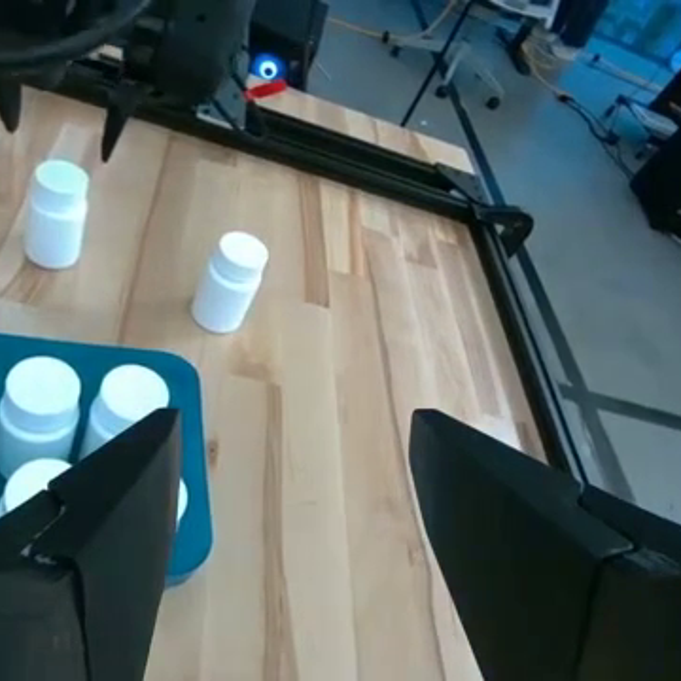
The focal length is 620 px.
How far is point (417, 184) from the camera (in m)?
0.70
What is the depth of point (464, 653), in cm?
36.4
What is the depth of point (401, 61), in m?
3.51
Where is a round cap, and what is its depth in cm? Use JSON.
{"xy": [42, 386], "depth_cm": 30.6}
